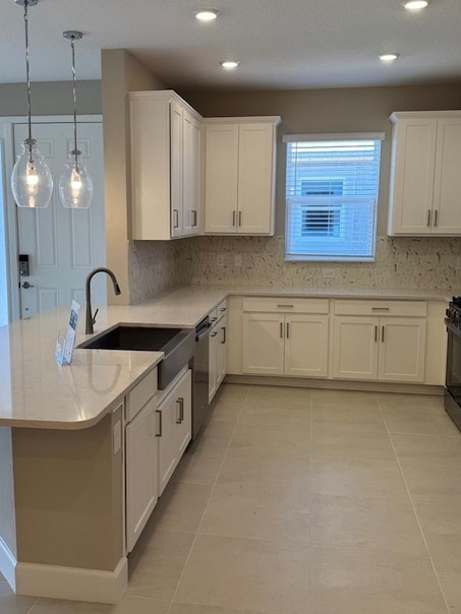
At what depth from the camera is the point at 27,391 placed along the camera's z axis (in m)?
2.17

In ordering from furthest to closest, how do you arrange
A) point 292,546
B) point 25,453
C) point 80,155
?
point 80,155 → point 292,546 → point 25,453

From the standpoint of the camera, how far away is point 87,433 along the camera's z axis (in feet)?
7.23

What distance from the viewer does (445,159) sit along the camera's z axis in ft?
16.1

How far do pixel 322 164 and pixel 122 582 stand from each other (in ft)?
13.6

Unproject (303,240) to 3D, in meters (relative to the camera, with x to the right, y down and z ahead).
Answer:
(0.71, -0.65, 5.56)

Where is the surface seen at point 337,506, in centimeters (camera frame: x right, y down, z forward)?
(58, 108, 315)

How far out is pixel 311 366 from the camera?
511cm

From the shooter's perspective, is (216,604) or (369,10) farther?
(369,10)

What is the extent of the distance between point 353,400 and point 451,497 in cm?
173

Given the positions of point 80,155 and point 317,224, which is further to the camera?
point 317,224

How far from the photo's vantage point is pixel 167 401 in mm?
3032

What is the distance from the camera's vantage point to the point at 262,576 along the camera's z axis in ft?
8.28

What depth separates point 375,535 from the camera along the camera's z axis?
288 cm

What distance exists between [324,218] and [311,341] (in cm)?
124

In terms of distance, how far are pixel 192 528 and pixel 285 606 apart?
2.30 ft

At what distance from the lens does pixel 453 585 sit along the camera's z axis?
251 centimetres

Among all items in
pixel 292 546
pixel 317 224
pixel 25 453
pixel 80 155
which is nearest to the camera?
pixel 25 453

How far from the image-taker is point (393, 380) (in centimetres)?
502

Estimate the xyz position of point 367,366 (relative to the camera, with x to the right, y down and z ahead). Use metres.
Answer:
(1.19, 0.52, 5.04)

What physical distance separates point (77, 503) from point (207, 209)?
3492 millimetres

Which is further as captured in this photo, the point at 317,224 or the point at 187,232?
the point at 317,224

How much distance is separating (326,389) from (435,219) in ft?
5.82
